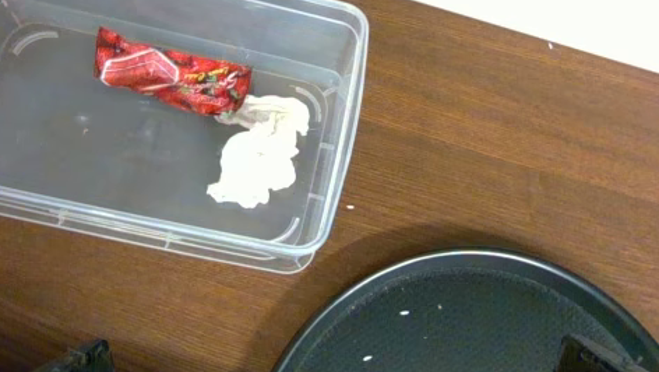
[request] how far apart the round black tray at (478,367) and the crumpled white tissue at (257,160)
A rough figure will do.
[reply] 24 centimetres.
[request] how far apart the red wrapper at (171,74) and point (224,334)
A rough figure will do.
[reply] 22 centimetres.
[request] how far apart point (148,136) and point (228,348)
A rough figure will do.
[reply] 19 centimetres.
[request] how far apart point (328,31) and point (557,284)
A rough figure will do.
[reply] 28 centimetres.
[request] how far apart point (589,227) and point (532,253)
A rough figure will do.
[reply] 7 centimetres.
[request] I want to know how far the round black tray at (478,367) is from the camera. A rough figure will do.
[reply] 36 centimetres.
